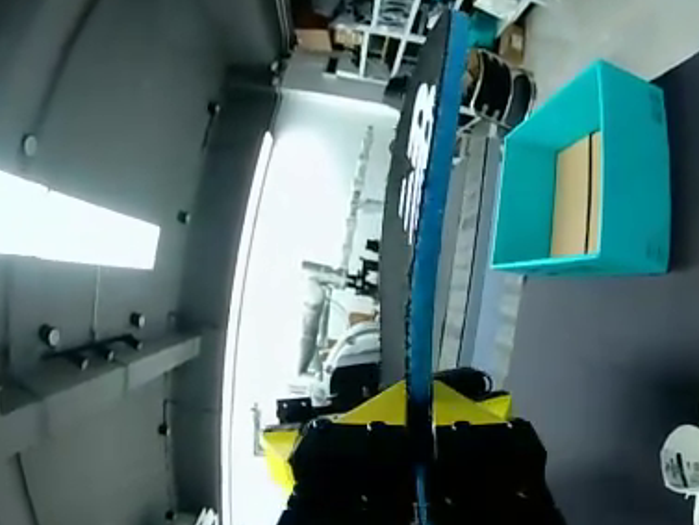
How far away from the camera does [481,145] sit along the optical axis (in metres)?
1.424

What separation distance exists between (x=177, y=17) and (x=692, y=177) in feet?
13.789

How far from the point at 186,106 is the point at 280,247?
2122 mm

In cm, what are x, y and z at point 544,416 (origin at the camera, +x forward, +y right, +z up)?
(67.9, 38.1, -32.3)

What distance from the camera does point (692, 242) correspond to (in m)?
0.362

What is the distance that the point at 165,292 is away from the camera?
4510 millimetres

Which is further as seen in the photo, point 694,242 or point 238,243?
point 238,243

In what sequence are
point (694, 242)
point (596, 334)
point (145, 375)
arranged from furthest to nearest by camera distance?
point (145, 375)
point (596, 334)
point (694, 242)

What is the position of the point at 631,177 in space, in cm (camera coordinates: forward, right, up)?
(40.7, 36.7, 11.1)

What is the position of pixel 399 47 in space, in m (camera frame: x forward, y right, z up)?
(3.892, 0.483, 2.415)

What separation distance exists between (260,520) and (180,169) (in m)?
4.938

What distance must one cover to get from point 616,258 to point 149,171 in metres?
4.156

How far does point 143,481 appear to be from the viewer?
154.71 inches

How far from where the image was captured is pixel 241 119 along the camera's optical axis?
195.12 inches

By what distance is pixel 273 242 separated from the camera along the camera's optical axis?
4.966 meters

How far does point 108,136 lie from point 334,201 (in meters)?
2.910

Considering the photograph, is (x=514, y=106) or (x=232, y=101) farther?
(x=232, y=101)

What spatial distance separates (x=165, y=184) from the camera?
4.060 meters

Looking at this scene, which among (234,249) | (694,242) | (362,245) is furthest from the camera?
(234,249)

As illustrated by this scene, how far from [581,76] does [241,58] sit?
202.33 inches

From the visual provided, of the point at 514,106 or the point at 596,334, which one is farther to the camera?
the point at 514,106

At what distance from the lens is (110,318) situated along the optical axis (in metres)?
3.288

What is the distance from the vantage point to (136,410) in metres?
3.922
